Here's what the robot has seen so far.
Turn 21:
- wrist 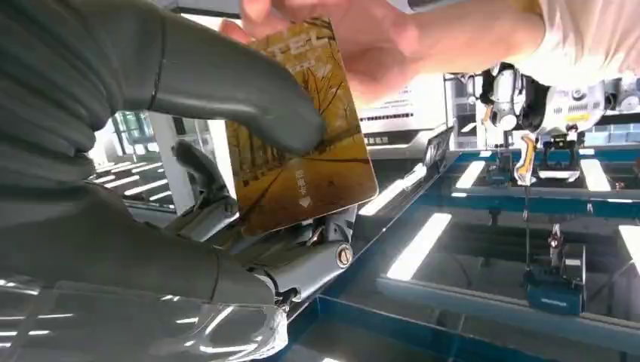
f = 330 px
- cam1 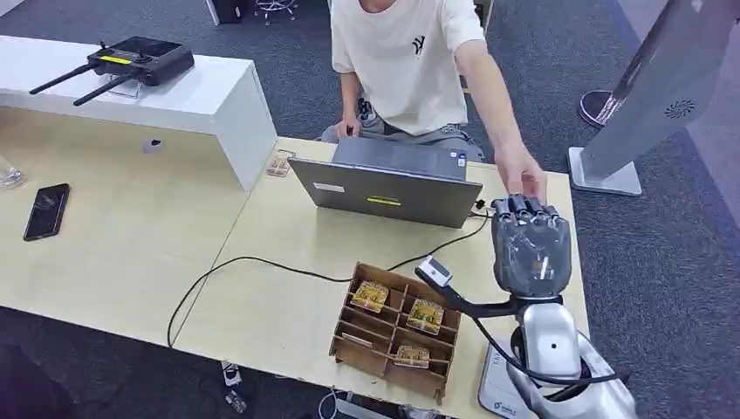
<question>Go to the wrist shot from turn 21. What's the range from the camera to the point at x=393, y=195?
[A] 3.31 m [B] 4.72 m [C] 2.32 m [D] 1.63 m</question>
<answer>[B] 4.72 m</answer>
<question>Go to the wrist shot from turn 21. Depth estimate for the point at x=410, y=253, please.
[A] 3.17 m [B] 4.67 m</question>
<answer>[A] 3.17 m</answer>
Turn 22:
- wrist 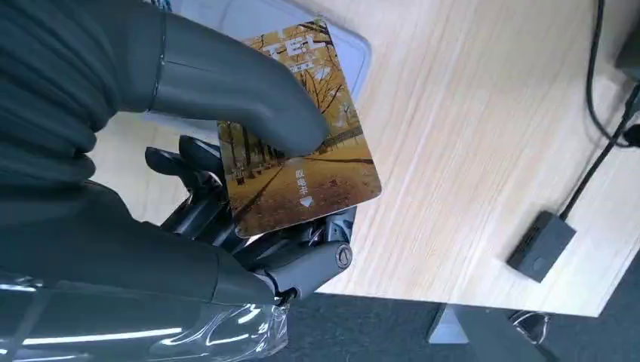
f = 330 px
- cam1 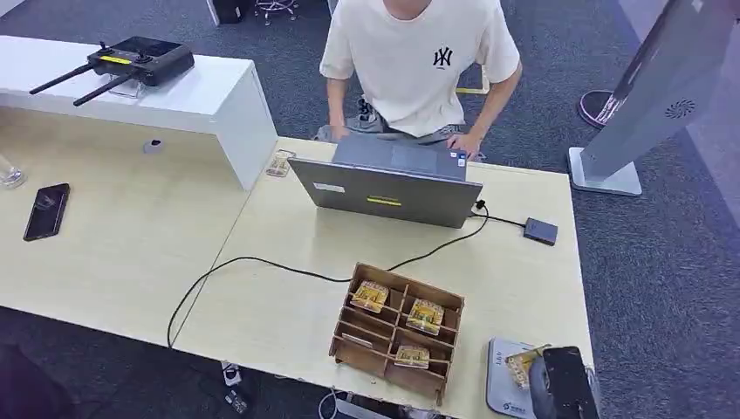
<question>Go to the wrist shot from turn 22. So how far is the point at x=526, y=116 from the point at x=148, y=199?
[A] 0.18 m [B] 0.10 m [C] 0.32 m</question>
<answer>[C] 0.32 m</answer>
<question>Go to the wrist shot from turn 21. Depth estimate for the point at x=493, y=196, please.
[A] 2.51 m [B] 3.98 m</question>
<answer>[B] 3.98 m</answer>
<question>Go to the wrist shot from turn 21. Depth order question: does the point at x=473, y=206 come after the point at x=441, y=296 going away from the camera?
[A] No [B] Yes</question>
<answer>[B] Yes</answer>
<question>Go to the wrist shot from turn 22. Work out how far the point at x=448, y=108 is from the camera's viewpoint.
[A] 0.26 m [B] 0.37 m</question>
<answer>[A] 0.26 m</answer>
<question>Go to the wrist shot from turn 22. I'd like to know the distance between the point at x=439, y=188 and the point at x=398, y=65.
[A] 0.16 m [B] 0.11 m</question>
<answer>[B] 0.11 m</answer>
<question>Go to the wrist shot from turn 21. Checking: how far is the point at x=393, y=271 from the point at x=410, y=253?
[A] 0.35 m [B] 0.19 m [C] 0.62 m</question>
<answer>[A] 0.35 m</answer>
